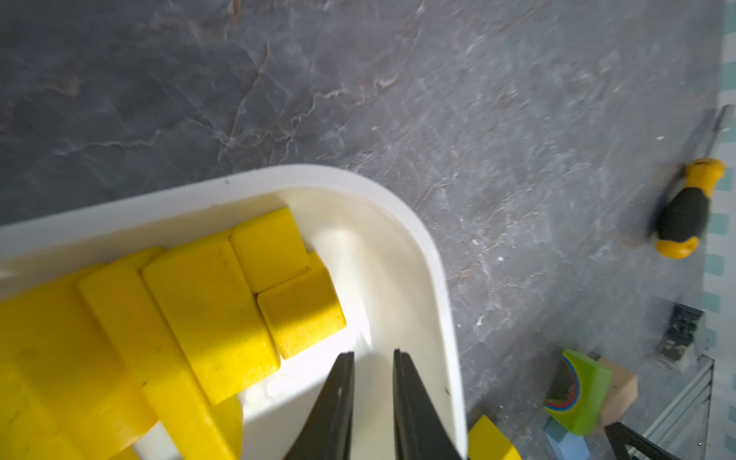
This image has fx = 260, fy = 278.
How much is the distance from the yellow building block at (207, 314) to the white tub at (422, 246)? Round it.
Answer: 3 inches.
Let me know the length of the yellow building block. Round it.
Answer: 2 inches.
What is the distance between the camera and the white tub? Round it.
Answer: 3 inches.
